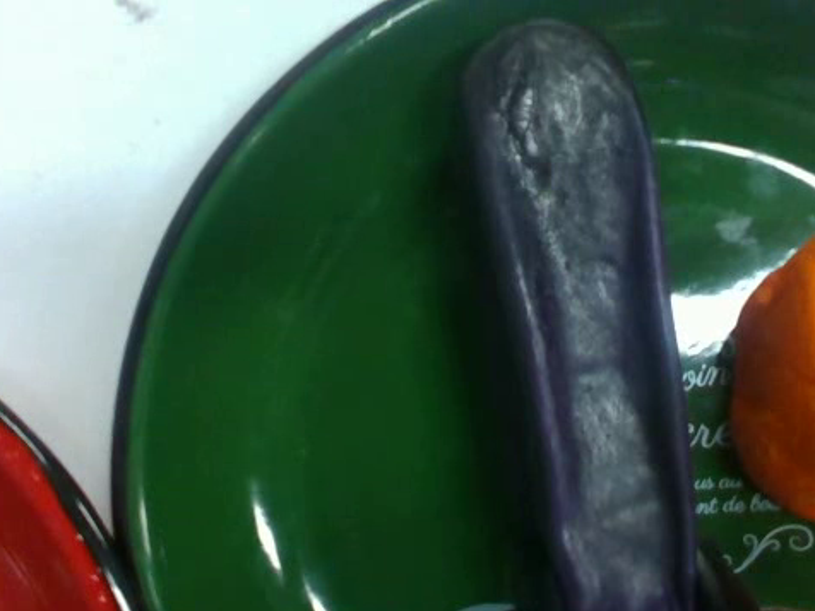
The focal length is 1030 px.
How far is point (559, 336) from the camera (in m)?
0.177
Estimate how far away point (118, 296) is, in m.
0.251
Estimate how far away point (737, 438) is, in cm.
21.6
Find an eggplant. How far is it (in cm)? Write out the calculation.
Position in the image: (586, 339)
Edges: (532, 404), (679, 376)
Size in pixels = √((679 − 532)² + (404 − 376)²) = 150 px
Actual size ≈ 2.6 cm
Depth = focal length × actual size ÷ size in pixels = 1030 × 2.6 ÷ 150 = 17.9 cm
